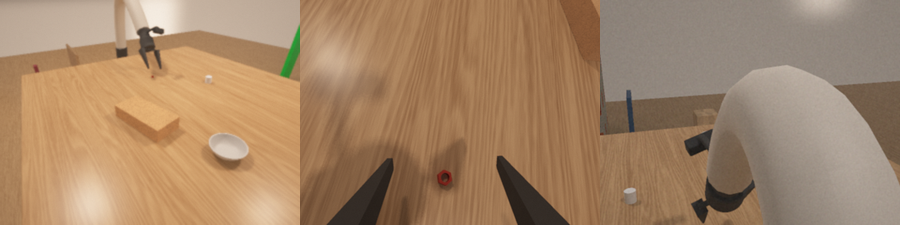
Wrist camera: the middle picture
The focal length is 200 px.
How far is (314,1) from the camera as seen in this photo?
0.758 feet

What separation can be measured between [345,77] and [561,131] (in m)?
0.266

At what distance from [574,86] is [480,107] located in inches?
6.33

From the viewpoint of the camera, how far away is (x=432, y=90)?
0.762ft

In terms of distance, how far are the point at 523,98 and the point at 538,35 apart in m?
0.124

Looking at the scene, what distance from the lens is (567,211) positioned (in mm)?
225

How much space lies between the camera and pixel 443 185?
19.8 cm

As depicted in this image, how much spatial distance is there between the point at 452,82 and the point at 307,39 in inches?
6.47

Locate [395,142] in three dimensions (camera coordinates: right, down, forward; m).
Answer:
(-0.055, 0.030, 0.200)

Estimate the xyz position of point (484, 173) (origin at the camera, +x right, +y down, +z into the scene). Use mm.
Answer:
(36, 64, 214)

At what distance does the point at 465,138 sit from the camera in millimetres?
222

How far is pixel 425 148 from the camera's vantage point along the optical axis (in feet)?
0.677

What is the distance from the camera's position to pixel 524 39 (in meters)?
0.307

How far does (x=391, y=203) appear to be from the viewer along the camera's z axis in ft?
0.593

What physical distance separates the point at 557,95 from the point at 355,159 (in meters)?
0.265

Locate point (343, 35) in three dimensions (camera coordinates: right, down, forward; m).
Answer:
(-0.121, -0.087, 0.226)

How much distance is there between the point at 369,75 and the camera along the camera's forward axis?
0.217m
